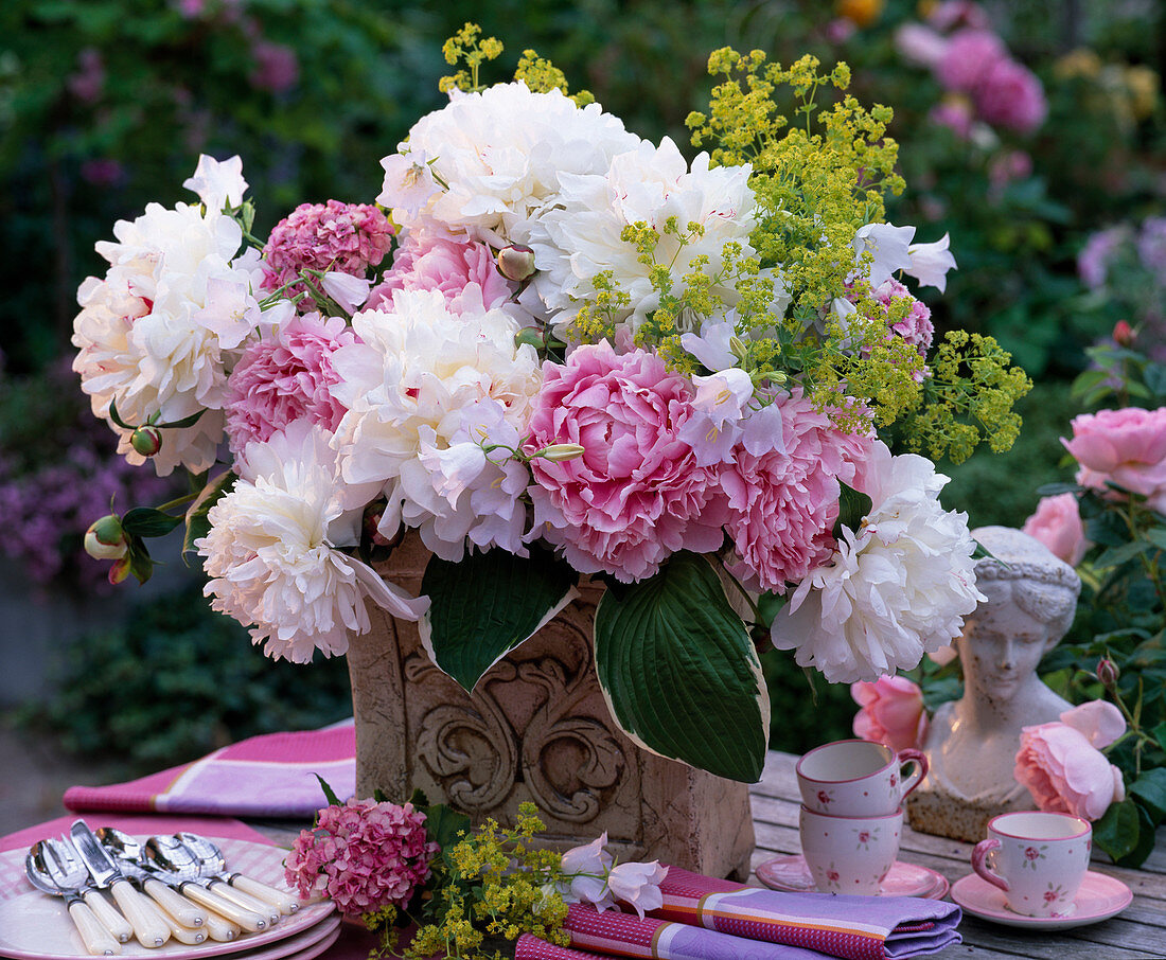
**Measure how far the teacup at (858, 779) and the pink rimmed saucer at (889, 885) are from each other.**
The teacup at (858, 779) and the pink rimmed saucer at (889, 885) sit about 9 cm from each other.

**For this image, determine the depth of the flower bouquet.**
Measured from the camera, the flower bouquet is 98 cm away.

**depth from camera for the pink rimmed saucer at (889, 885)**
The pink rimmed saucer at (889, 885) is at a depth of 113 cm.

